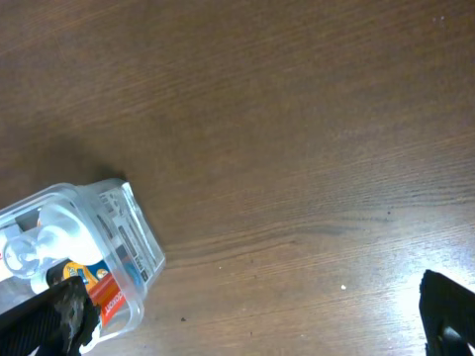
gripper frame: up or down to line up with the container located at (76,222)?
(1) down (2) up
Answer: (1) down
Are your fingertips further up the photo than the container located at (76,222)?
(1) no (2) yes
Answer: (1) no
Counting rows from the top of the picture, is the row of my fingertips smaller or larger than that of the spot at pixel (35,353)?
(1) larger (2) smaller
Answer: (2) smaller
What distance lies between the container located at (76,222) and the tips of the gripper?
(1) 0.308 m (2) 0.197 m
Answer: (2) 0.197 m
